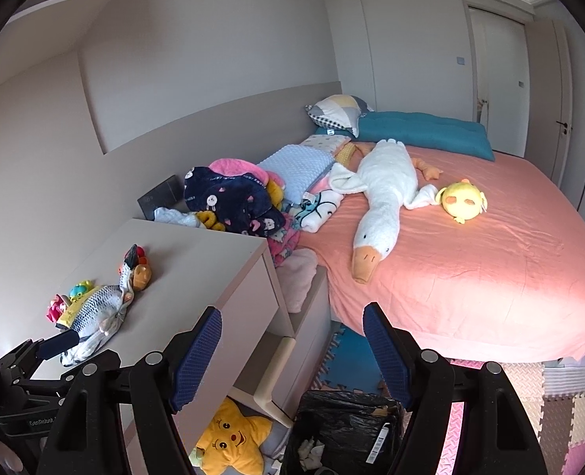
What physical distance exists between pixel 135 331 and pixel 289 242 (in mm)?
558

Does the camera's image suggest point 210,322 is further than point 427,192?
No

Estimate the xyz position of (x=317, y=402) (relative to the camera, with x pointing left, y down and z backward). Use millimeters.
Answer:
(-80, 519, -629)

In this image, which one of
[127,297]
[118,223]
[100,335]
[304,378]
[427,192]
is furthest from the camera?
[427,192]

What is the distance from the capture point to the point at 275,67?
1194 mm

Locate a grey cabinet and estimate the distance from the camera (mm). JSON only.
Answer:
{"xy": [198, 266], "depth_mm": 384}

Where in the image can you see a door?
(497, 73)

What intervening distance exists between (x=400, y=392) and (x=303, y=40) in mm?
2125

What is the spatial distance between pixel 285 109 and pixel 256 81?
1.012 feet

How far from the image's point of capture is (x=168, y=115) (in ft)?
2.189

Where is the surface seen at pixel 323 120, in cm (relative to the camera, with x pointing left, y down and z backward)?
(-22.7, -85.8, -161.7)

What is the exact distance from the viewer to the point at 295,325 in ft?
2.080

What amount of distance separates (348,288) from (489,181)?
1074 millimetres

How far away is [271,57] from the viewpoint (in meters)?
1.134

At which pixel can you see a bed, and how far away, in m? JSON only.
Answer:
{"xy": [489, 278], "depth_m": 0.570}

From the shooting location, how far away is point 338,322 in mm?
1080

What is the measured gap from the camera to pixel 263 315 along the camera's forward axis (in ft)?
1.458

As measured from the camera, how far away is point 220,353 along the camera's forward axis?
33.1cm

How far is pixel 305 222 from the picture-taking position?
2.734ft

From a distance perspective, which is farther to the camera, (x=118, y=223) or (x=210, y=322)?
(x=118, y=223)
